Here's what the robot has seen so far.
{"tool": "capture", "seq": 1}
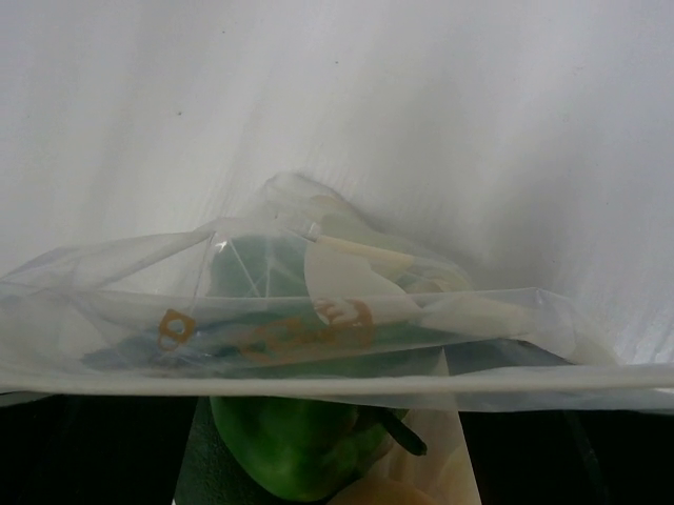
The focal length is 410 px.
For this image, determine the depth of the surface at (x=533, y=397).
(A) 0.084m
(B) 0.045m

(A) 0.084m

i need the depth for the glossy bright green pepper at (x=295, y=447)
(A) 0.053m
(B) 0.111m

(B) 0.111m

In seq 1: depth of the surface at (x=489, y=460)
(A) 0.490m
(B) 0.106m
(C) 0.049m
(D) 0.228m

(B) 0.106m

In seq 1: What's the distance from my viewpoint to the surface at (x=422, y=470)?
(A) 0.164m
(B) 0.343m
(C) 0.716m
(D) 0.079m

(A) 0.164m

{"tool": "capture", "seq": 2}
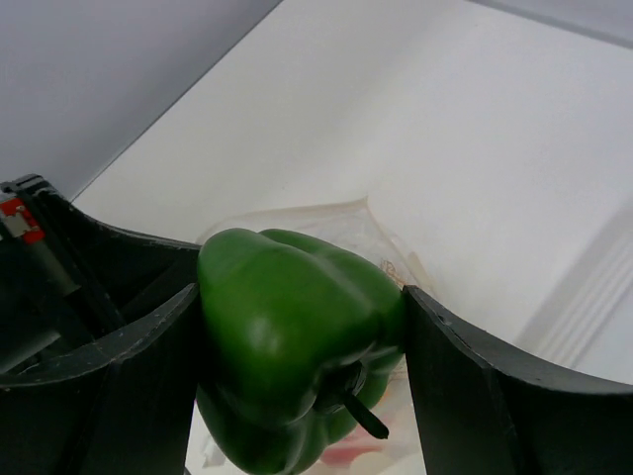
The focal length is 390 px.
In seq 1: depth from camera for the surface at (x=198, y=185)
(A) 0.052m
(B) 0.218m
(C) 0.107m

(B) 0.218m

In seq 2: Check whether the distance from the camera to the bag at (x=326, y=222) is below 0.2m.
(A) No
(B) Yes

(A) No

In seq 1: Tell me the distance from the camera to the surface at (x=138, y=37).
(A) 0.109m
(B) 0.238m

(B) 0.238m

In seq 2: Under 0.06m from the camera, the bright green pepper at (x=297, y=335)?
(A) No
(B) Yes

(A) No

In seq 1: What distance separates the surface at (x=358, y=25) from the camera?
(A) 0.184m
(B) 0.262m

(A) 0.184m

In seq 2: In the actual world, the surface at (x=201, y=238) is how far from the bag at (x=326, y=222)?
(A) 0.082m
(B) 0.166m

(B) 0.166m

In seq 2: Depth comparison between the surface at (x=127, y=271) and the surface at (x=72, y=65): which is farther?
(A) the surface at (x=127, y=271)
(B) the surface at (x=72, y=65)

(B) the surface at (x=72, y=65)

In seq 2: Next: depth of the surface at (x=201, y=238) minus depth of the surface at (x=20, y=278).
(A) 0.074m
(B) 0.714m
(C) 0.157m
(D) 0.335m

(D) 0.335m

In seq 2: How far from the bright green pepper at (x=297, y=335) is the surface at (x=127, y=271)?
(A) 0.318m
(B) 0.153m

(B) 0.153m

